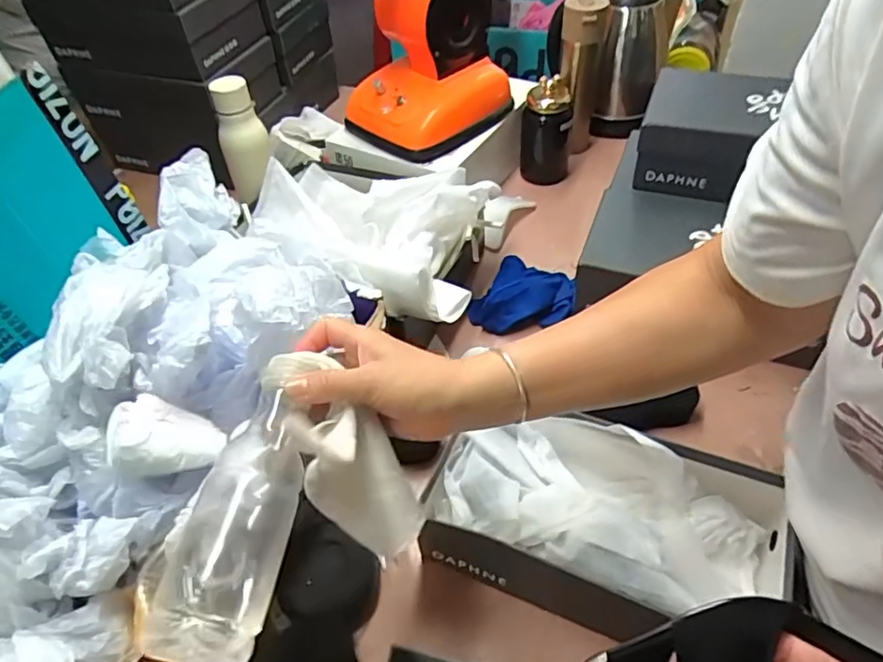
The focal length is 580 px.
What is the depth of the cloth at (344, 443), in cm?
39.3
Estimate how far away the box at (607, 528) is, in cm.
52.6
